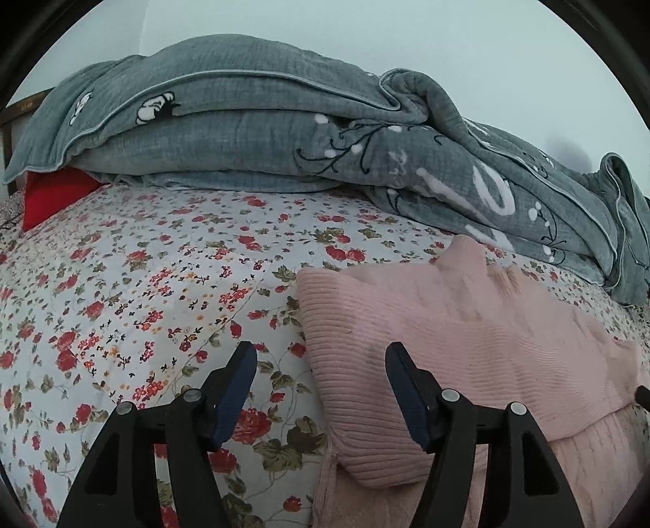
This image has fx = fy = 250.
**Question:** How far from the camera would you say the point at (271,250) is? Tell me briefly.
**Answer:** The point at (271,250) has a depth from the camera of 23.2 cm.

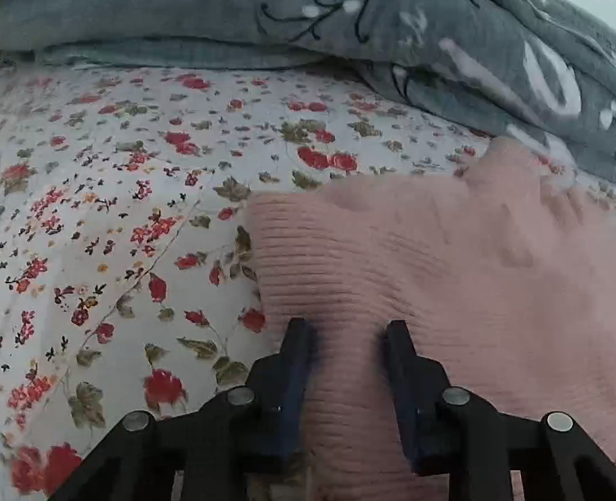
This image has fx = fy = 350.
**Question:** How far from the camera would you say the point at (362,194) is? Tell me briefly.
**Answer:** The point at (362,194) has a depth from the camera of 17.0 cm.

